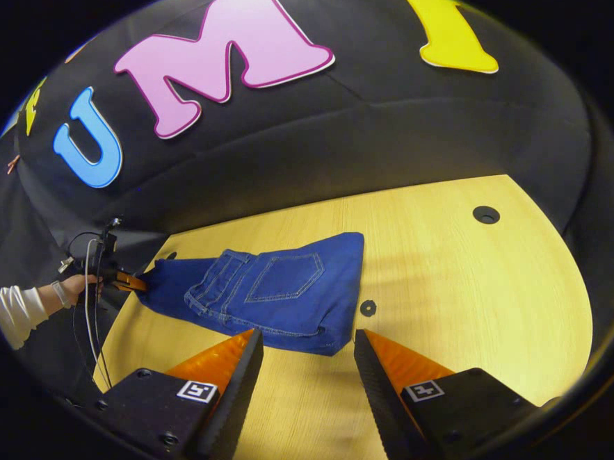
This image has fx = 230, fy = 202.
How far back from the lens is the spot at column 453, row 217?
35.9 centimeters
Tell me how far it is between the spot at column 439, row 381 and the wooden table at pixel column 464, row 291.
25.6 centimeters
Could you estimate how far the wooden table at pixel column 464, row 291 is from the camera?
24.9 centimeters
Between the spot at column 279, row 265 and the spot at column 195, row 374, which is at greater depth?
the spot at column 279, row 265
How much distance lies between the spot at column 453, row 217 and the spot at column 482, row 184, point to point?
15.5 centimeters
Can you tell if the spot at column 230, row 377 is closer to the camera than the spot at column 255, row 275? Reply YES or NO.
YES
